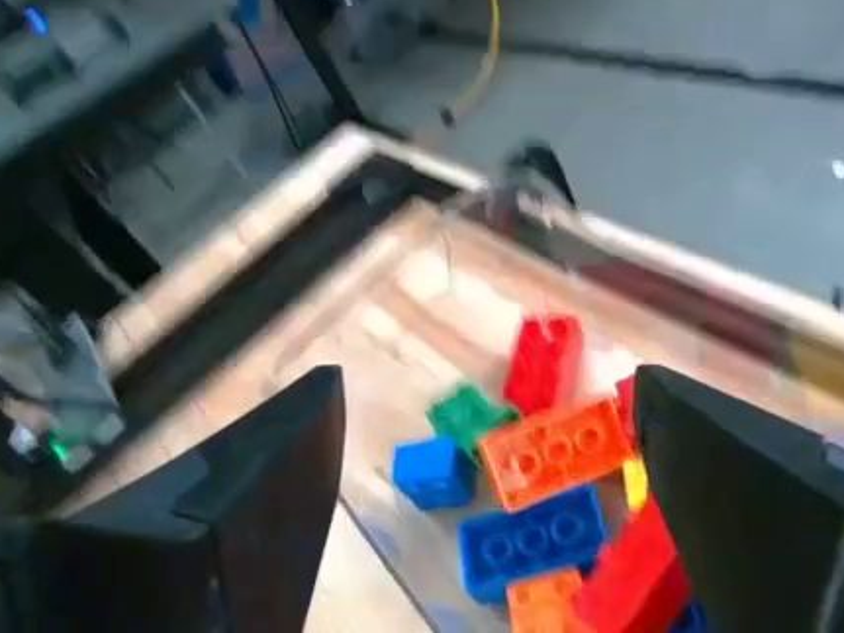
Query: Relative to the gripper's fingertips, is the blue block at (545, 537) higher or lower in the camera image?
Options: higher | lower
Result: lower
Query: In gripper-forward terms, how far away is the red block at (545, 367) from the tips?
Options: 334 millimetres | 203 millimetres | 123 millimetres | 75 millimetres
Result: 203 millimetres
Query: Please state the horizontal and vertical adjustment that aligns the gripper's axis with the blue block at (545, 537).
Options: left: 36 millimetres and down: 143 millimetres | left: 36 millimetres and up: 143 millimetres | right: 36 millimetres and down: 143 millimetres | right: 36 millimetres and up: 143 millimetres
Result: right: 36 millimetres and down: 143 millimetres
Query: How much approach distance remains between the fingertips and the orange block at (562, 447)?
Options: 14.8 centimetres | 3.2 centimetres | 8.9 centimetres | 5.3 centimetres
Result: 14.8 centimetres
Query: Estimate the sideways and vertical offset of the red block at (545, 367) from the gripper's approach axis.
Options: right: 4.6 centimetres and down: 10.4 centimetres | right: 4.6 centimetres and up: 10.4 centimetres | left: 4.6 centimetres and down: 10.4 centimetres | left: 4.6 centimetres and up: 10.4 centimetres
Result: right: 4.6 centimetres and down: 10.4 centimetres
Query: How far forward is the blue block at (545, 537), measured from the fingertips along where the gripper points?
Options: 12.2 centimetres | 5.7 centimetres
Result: 12.2 centimetres
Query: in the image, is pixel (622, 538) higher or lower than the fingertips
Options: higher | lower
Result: lower
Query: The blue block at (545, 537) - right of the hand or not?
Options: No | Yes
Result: Yes
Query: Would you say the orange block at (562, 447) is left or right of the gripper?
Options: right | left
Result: right
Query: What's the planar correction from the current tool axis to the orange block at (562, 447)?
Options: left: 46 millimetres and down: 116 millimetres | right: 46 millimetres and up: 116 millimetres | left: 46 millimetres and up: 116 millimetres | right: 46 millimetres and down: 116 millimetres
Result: right: 46 millimetres and down: 116 millimetres
